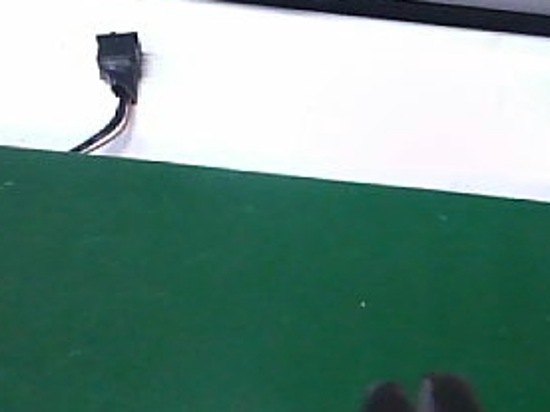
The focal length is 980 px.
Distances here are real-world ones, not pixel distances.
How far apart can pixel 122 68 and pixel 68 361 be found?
208mm

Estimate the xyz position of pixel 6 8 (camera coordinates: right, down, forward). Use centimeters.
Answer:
(-14.3, -10.7, 55.6)

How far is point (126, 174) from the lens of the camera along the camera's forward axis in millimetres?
378

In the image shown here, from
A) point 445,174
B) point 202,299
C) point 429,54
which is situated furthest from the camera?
point 429,54

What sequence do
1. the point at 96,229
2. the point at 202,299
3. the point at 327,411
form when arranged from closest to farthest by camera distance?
the point at 327,411 < the point at 202,299 < the point at 96,229

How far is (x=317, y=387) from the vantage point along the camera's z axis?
0.317 meters

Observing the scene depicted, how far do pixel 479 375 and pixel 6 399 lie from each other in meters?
0.149

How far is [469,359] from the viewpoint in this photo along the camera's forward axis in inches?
12.51

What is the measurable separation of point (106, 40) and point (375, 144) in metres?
0.147

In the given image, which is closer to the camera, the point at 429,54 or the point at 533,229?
the point at 533,229

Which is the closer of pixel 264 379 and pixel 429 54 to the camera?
pixel 264 379

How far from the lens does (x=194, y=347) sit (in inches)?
12.98

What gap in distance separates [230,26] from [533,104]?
0.168 metres

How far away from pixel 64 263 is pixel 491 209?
0.152 metres

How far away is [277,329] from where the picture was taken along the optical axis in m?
0.331

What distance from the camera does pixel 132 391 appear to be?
0.322m

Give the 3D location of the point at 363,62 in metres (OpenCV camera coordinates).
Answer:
(0.046, -0.075, 0.512)

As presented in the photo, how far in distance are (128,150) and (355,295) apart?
183mm

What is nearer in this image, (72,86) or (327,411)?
(327,411)

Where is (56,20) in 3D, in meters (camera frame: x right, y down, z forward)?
(-0.115, -0.099, 0.547)

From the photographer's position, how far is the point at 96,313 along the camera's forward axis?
1.119ft

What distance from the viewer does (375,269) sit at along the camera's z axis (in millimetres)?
342

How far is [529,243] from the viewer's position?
344 mm
